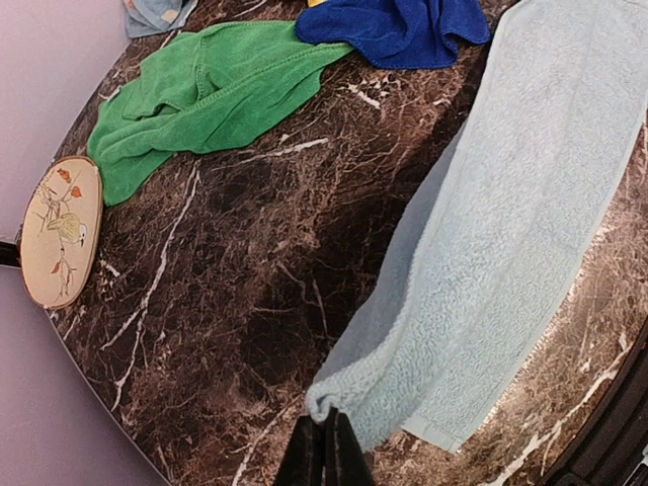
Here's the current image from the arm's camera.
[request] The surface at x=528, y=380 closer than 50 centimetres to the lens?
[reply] Yes.
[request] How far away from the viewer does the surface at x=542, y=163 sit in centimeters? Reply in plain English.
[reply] The surface at x=542, y=163 sits about 22.5 centimetres away.
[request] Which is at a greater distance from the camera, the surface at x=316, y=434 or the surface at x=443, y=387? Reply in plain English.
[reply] That's the surface at x=443, y=387.
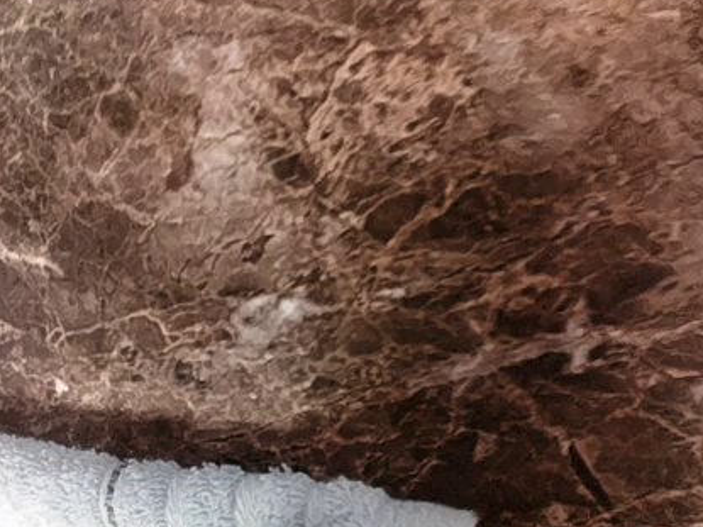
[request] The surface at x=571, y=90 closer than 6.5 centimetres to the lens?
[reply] No.
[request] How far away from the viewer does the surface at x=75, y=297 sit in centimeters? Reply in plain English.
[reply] The surface at x=75, y=297 sits about 11.8 centimetres away.
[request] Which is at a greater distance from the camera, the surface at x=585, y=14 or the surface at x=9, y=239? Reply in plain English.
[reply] That's the surface at x=9, y=239.
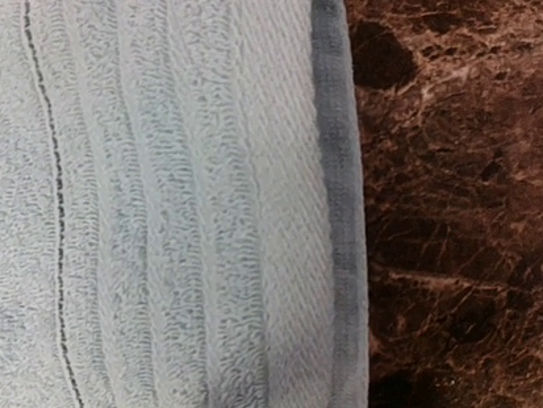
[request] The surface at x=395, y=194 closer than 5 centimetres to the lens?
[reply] No.
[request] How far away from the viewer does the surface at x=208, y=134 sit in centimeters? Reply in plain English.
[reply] The surface at x=208, y=134 sits about 9.4 centimetres away.
